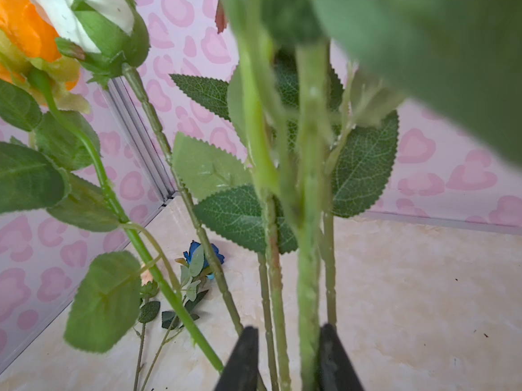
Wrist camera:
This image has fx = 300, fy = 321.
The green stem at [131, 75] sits 142mm from the gripper's fingertips.
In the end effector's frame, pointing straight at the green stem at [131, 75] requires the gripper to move up.
